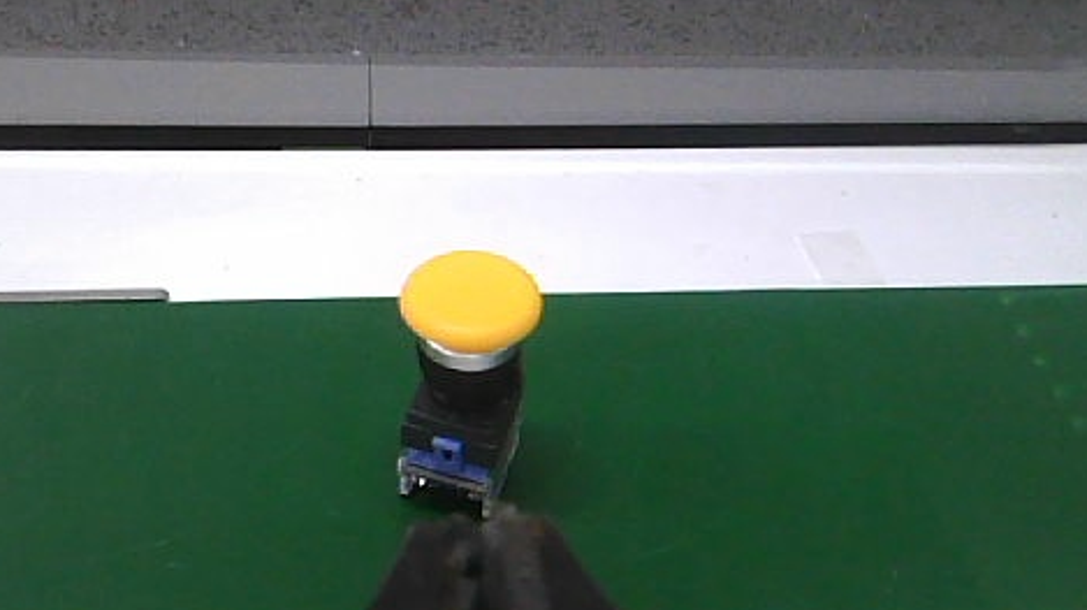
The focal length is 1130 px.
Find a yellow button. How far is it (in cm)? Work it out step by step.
Location: (473, 302)
Edges: (399, 302), (541, 302)
Size in pixels = 541 - 399 = 142 px
True size ≈ 3.8 cm
Depth = focal length * true size / size in pixels = 1130 * 3.8 / 142 = 30.2 cm
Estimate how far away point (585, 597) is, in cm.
9.6
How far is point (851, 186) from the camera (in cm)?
59.2
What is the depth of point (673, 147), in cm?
61.5
